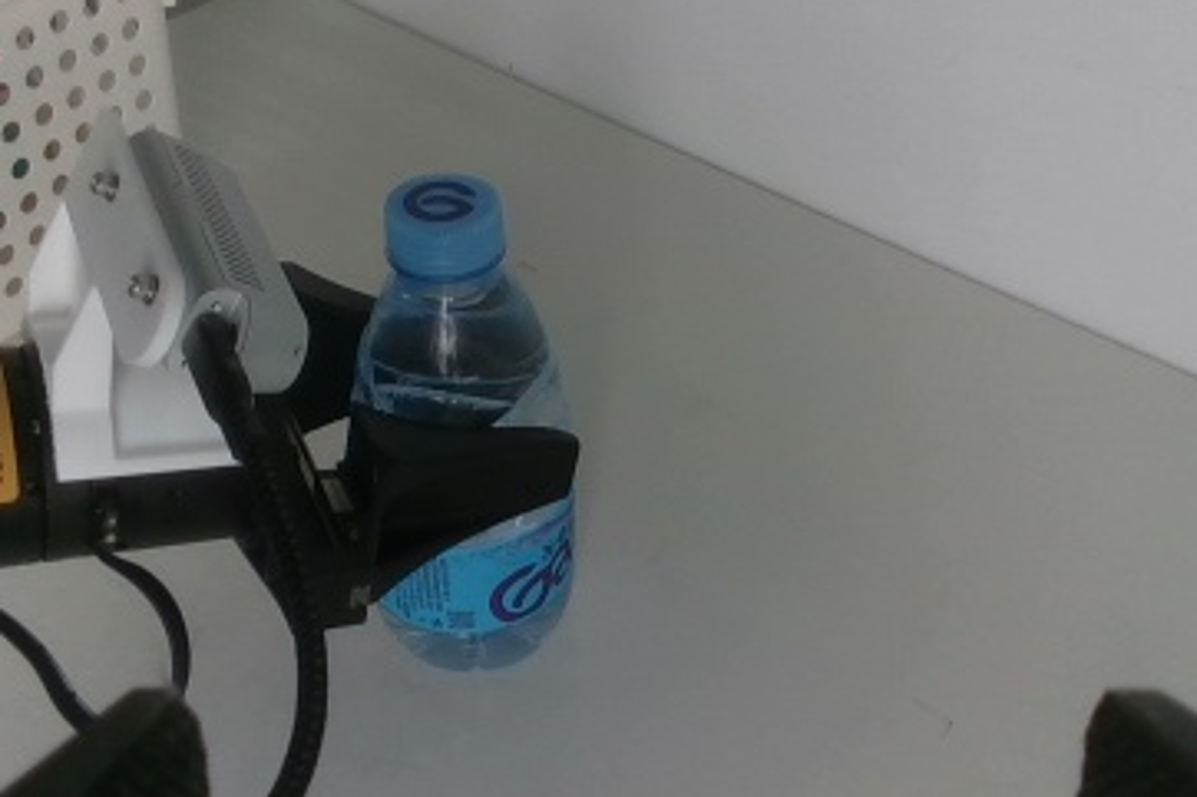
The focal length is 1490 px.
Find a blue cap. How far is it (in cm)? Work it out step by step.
Position in the image: (441, 206)
Opposite edges: (385, 228), (504, 228)
Size in the image = 504 - 385 = 119 px
Actual size ≈ 3.2 cm
Depth = focal length * actual size / size in the image = 1490 * 3.2 / 119 = 40.1 cm
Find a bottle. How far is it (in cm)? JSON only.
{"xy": [454, 362], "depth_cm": 41.6}
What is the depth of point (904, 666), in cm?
50.2
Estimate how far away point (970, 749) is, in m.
0.48
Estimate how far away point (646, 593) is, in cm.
52.8
